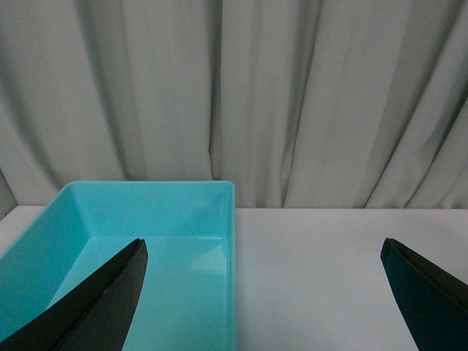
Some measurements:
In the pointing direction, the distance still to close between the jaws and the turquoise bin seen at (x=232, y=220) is 0.205 m.
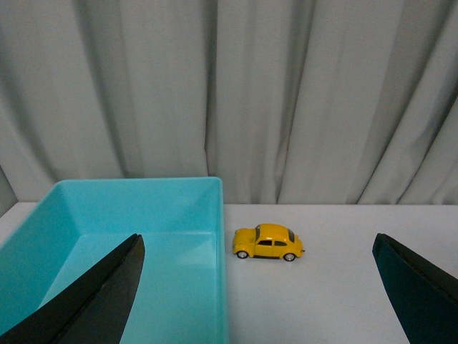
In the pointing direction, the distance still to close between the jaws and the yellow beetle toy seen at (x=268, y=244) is 0.231 m.
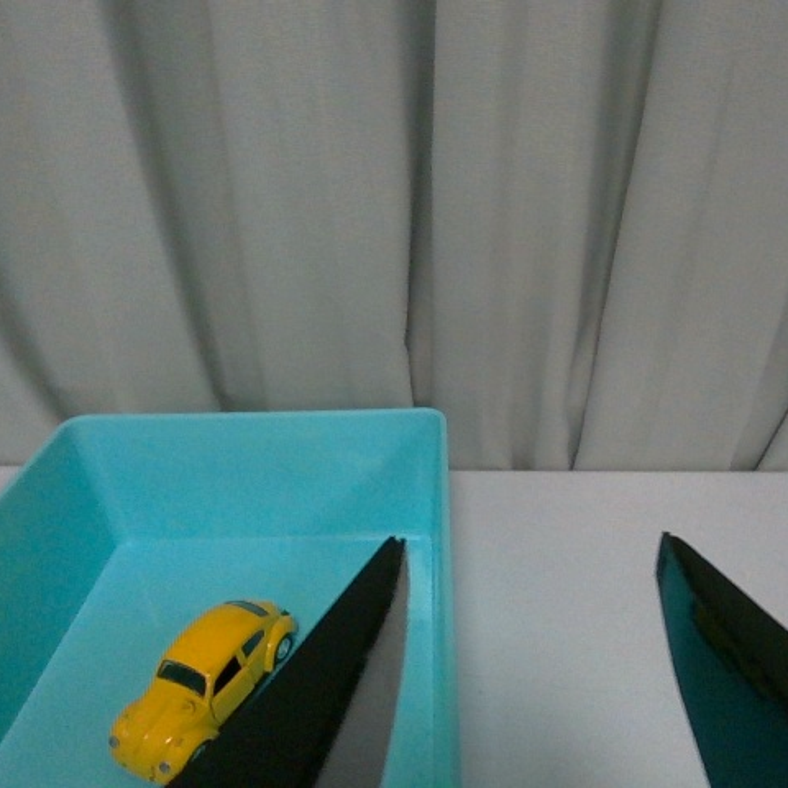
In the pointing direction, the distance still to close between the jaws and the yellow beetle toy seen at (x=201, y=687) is 0.130 m.
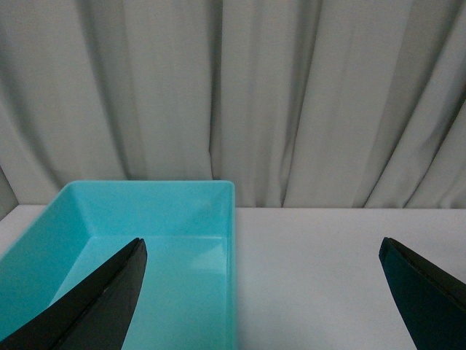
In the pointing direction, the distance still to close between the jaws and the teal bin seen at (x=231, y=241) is 0.170 m.
